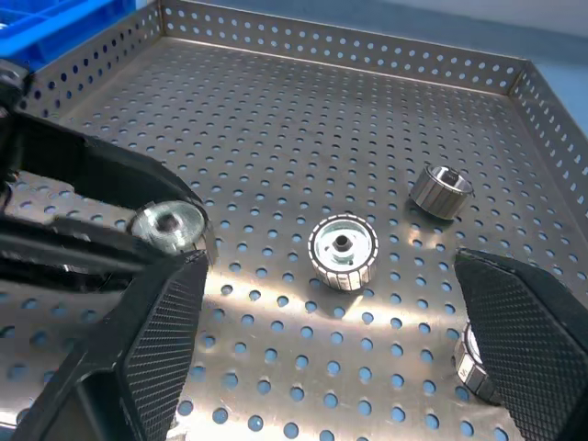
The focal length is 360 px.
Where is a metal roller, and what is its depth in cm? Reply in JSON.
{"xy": [442, 190], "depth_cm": 23.7}
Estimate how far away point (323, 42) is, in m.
0.406
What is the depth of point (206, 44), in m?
0.426
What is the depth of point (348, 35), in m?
0.395
